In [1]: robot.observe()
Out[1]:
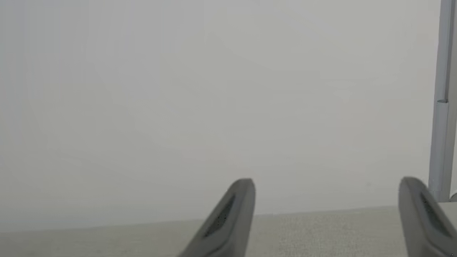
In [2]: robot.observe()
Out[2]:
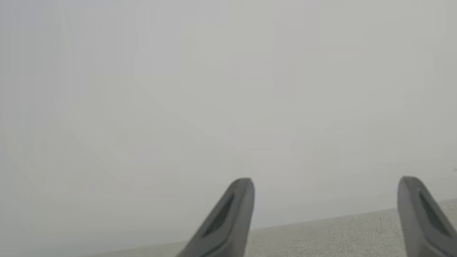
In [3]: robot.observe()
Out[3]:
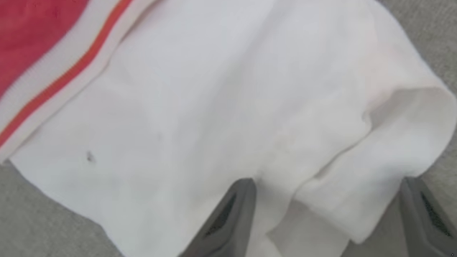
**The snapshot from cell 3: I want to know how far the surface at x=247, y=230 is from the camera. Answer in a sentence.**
The camera is separated from the surface at x=247, y=230 by 9.6 centimetres.

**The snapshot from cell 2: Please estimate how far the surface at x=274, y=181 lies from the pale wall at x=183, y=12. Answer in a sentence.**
The real-world distance between the surface at x=274, y=181 and the pale wall at x=183, y=12 is approximately 29.4 centimetres.

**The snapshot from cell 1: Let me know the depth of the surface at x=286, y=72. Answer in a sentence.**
From the lens, the surface at x=286, y=72 is about 55.7 centimetres away.

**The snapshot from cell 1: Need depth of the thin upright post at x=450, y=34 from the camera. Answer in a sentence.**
The thin upright post at x=450, y=34 appears at a camera distance of 55.5 centimetres.

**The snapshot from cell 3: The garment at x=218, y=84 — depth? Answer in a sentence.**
The range from the camera to the garment at x=218, y=84 is 10.6 centimetres.

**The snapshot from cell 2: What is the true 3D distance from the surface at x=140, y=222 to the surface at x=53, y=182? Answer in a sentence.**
The Euclidean distance from the surface at x=140, y=222 to the surface at x=53, y=182 measures 16.3 centimetres.

